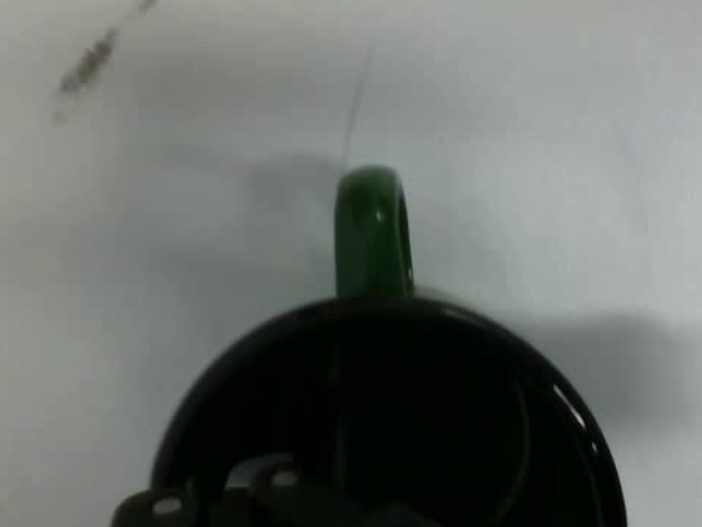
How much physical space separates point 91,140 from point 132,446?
0.082 metres

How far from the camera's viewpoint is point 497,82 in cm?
23.4

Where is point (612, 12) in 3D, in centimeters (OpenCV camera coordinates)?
(6.7, -6.5, 23.3)

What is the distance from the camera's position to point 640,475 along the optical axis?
245mm

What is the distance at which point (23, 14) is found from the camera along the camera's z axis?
0.239m

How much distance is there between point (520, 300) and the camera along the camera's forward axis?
0.241 m

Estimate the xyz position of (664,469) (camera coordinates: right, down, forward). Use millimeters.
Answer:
(86, 57, 244)

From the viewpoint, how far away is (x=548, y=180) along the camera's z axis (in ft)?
0.777

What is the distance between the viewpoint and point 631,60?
233mm

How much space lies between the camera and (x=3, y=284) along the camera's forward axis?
24.5 cm

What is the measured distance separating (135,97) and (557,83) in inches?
4.30

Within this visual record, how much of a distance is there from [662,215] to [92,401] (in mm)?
161

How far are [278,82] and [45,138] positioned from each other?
6.3cm

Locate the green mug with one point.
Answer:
(402,403)

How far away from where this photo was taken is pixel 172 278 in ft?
0.790
